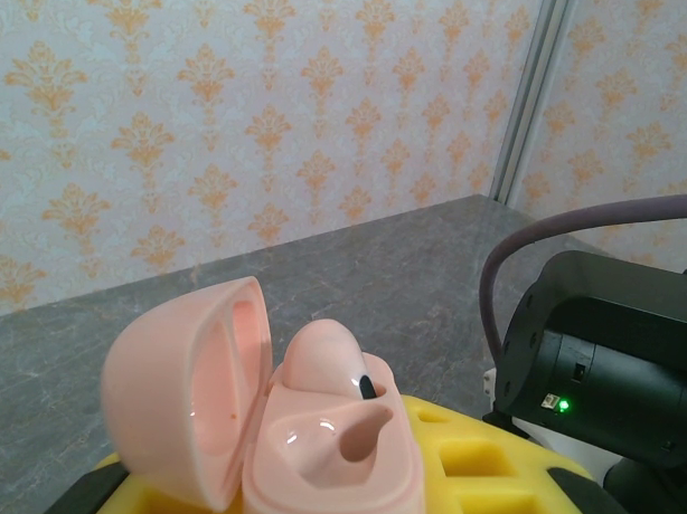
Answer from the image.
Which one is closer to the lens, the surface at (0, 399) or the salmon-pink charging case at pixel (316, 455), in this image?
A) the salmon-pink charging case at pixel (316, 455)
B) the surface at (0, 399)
A) the salmon-pink charging case at pixel (316, 455)
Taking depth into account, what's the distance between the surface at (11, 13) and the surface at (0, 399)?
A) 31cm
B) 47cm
A) 31cm
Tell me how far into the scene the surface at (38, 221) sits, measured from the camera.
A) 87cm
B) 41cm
B) 41cm
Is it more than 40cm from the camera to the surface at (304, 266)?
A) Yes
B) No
A) Yes
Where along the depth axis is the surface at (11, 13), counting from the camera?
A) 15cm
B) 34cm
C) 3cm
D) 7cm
B) 34cm
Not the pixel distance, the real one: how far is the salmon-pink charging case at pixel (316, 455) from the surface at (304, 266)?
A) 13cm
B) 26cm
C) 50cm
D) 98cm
C) 50cm
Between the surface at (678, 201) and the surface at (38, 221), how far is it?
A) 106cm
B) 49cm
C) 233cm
B) 49cm
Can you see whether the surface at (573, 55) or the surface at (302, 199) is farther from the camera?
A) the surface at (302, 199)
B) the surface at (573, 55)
B) the surface at (573, 55)
